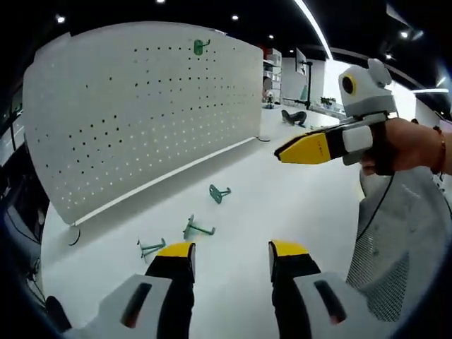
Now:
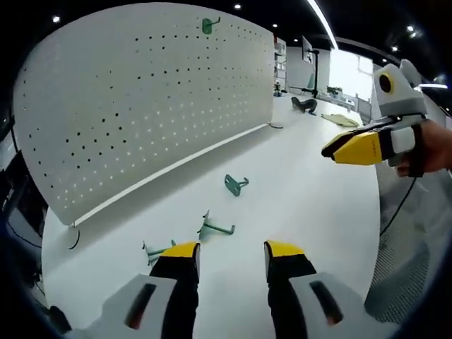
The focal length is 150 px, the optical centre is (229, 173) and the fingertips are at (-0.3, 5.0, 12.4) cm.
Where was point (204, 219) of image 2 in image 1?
[188, 221]
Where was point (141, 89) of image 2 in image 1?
[138, 106]
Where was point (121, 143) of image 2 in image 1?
[120, 154]
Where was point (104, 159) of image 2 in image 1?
[105, 167]
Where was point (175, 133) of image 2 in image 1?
[168, 147]
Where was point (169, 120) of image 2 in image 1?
[162, 136]
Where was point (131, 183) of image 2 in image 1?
[128, 190]
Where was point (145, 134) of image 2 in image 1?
[142, 147]
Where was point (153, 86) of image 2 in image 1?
[149, 106]
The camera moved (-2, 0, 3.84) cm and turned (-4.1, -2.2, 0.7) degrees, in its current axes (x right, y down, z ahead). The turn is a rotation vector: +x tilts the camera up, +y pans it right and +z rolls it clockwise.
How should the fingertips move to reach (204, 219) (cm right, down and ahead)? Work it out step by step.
Same point in image 1: (188, 221)
Lens distortion: too large to triangulate
Depth by eye ≈ 19.3 cm
Right of the camera ≈ -3.4 cm
Down from the camera ≈ 6.2 cm
Offset = (right, down, depth) - fingertips = (-3.4, 6.2, 19.3) - (-0.3, 5.0, 12.4) = (-3.1, 1.2, 6.9) cm
Between the fingers? no
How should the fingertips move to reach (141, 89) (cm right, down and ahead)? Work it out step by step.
Same point in image 1: (138, 106)
Lens distortion: too large to triangulate
Depth by eye ≈ 19.4 cm
Right of the camera ≈ -15.1 cm
Down from the camera ≈ -14.4 cm
Offset = (right, down, depth) - fingertips = (-15.1, -14.4, 19.4) - (-0.3, 5.0, 12.4) = (-14.8, -19.4, 7.0) cm
Between the fingers? no
